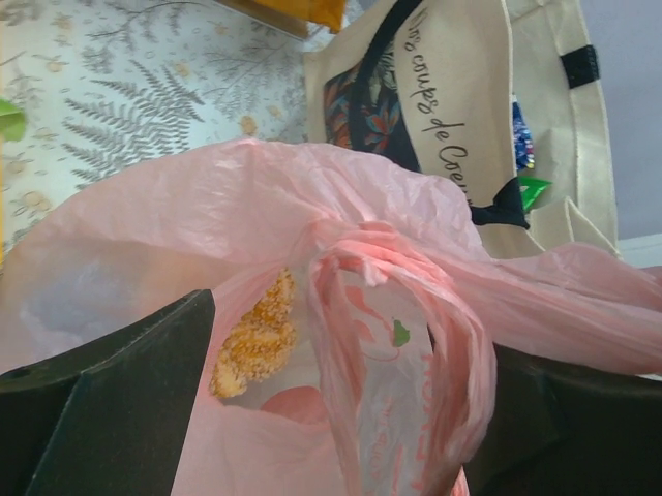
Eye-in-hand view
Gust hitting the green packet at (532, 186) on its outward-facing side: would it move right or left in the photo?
left

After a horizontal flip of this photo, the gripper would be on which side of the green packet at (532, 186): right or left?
right

